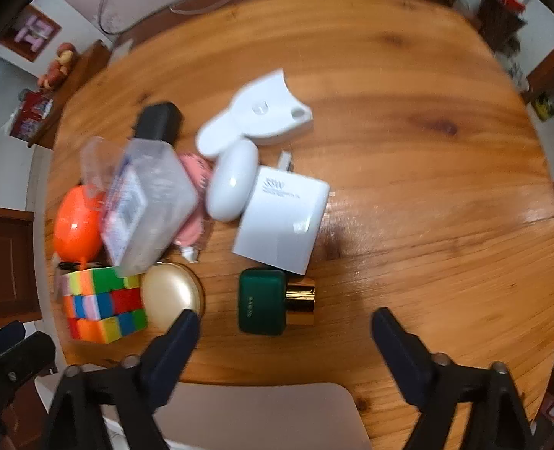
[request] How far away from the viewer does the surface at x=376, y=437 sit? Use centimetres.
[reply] 12.2 centimetres from the camera.
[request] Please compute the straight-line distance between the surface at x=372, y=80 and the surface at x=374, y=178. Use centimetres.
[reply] About 9.1 centimetres, straight-line.
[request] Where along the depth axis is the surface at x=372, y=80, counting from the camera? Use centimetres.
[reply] The surface at x=372, y=80 sits about 15.9 centimetres away.
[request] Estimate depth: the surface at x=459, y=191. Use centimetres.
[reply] That's 13.8 centimetres.
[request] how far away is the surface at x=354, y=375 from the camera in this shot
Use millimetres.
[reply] Maybe 135 millimetres.
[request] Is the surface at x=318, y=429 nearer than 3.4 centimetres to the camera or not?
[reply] no
